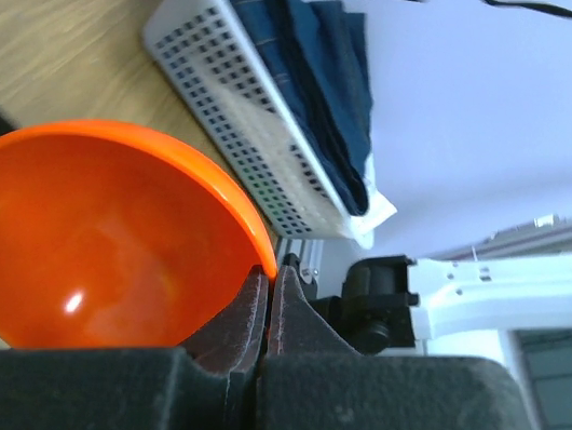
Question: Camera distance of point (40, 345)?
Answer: 6.3 in

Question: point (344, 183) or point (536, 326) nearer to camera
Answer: point (536, 326)

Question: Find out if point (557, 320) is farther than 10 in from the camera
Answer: yes

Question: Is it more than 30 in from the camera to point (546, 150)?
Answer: no

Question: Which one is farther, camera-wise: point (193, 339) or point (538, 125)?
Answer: point (538, 125)

